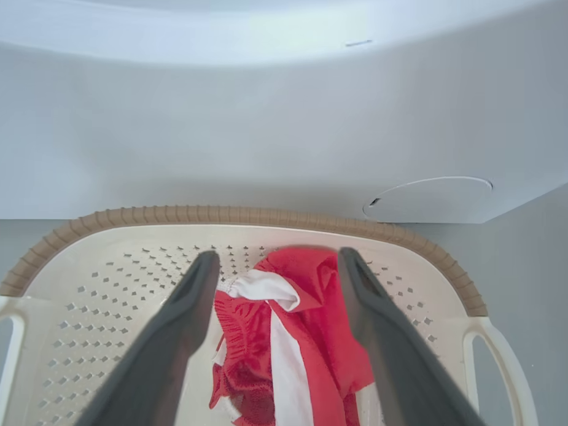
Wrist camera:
| camera depth of pixel column 173, row 88 | 16.7 cm |
| real distance pixel column 457, row 10 to pixel column 357, row 81 | 5.4 cm |
| pixel column 90, row 76 depth value | 15.6 cm |
| nearer to lens (pixel column 219, row 99 / pixel column 457, row 10) | pixel column 457, row 10 |
| camera-to-pixel column 439, row 67 distance | 15.9 cm |
| depth reading for pixel column 208, row 88 | 16.8 cm |
